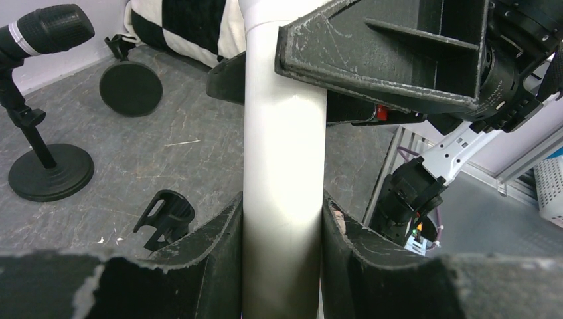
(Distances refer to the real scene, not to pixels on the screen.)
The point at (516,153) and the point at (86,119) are 98.1cm apart.
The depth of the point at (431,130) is 77.9cm.
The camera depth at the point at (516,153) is 70.8cm.
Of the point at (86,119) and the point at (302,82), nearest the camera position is the point at (302,82).
